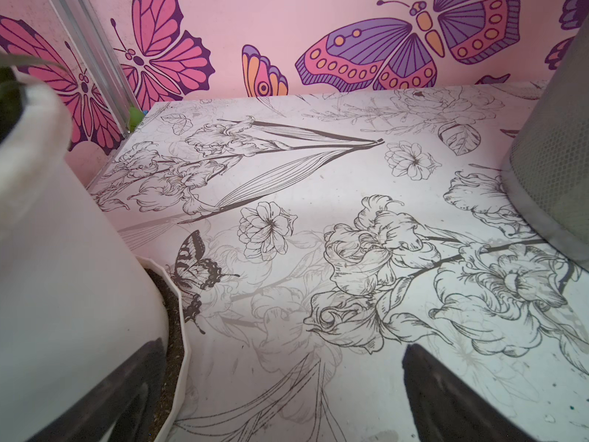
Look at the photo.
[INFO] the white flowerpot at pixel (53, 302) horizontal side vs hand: left
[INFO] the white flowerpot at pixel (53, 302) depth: 8.2 cm
